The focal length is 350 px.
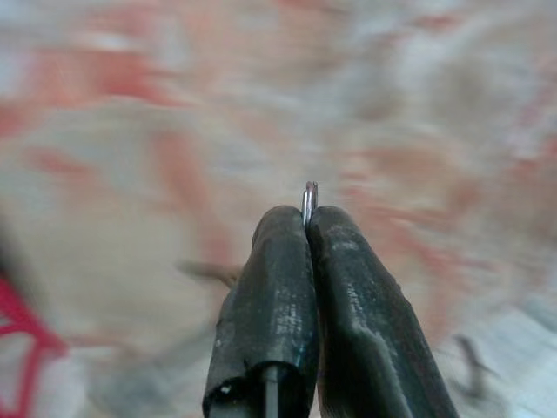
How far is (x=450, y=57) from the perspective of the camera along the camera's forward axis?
32.7 cm

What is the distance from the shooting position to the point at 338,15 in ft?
0.844

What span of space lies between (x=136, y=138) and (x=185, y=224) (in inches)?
3.17

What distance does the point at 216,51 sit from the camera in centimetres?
23.1

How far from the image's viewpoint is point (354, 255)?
0.067 m

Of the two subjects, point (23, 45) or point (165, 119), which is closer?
point (23, 45)

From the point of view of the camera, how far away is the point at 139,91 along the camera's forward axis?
22.0cm

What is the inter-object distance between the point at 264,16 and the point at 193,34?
0.050 meters

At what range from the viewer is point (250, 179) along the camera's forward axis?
11.46 inches

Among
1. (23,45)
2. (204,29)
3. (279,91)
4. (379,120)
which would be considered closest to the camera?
(23,45)

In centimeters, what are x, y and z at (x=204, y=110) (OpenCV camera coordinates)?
(-5.1, -6.5, 24.6)

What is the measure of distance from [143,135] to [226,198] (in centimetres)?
8.3

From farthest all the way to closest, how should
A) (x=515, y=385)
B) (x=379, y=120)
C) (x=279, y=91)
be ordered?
(x=515, y=385)
(x=379, y=120)
(x=279, y=91)

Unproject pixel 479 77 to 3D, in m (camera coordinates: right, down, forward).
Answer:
(0.207, -0.129, 0.359)

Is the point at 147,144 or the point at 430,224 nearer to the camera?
the point at 147,144

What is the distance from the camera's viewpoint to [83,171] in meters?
0.229

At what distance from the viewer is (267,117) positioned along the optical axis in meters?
0.271

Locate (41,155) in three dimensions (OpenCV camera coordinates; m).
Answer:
(-0.144, -0.029, 0.213)

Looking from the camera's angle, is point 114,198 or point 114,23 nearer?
point 114,23

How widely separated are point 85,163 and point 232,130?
102 mm

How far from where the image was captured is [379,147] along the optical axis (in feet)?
1.120

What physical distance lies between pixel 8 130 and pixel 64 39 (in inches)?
2.41

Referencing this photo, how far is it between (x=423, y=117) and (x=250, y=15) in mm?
207
